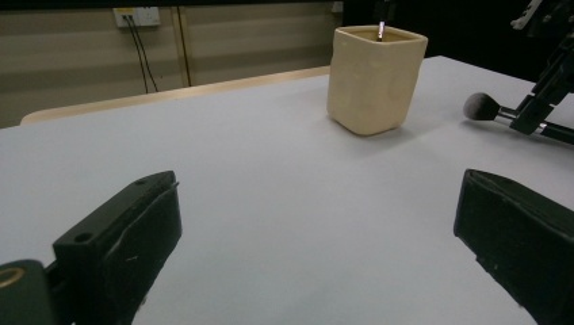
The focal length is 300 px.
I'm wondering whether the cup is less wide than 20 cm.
Yes.
